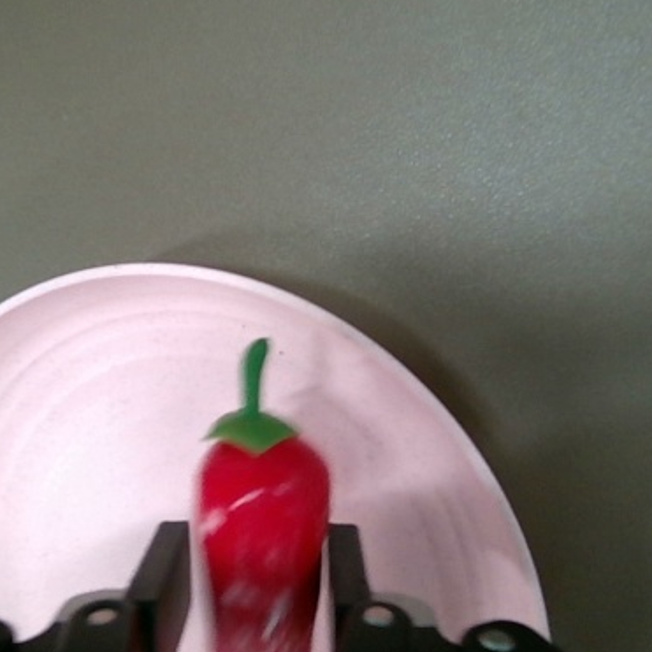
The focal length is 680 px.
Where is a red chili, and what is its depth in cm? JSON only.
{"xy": [262, 499], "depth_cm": 14.2}
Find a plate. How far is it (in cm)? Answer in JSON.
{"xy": [32, 457], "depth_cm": 21.0}
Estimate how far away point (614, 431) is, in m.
0.171
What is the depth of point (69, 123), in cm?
20.1
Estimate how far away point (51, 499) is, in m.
0.212
